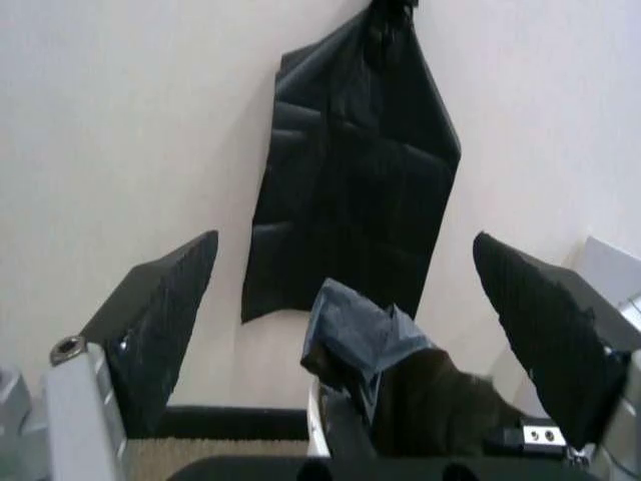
Question: the depth at the bag at x=365, y=336?
Answer: 0.328 meters

Question: What's the as-the-crow-flies distance from the bag at x=365, y=336 to the spot at pixel x=614, y=378?
Answer: 0.260 meters

Question: Which object lies further away from the lens, the spot at pixel x=230, y=158 or the spot at pixel x=614, y=378?
Answer: the spot at pixel x=230, y=158

